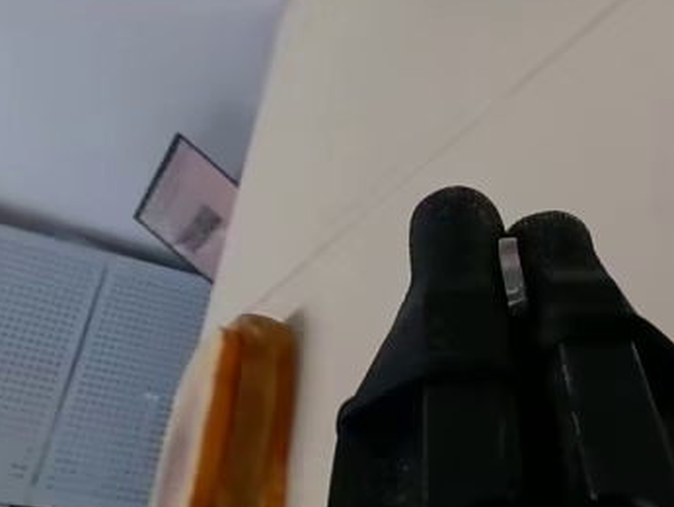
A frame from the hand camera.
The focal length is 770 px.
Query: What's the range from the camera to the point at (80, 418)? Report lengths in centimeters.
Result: ~156.3 centimeters
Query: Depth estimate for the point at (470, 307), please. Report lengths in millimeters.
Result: ~72 millimeters
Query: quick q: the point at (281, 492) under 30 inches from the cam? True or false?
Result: true
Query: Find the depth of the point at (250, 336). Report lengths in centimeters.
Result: ~42.1 centimeters
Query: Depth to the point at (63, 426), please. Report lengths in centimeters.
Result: ~154.9 centimeters
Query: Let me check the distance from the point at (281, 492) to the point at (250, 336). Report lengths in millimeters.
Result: ~83 millimeters
